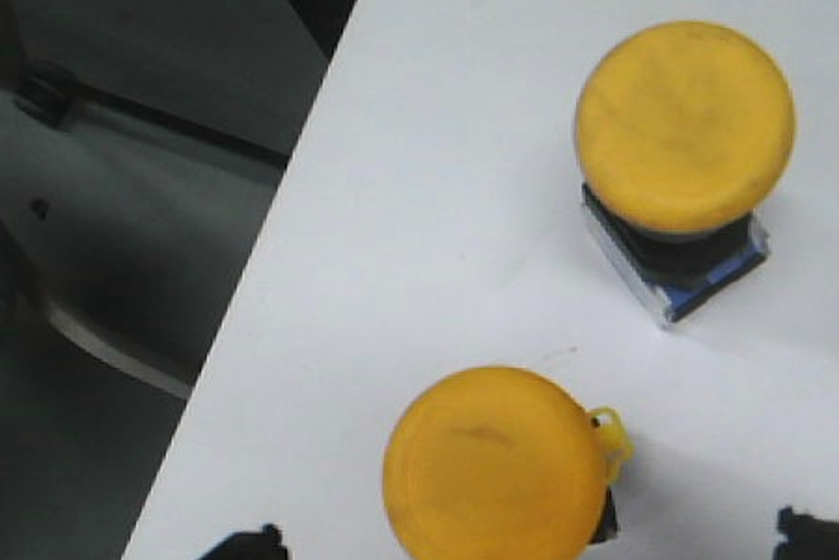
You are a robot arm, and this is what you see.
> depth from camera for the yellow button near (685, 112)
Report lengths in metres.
0.159 m
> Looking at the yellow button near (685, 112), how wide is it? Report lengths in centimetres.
3.7 cm
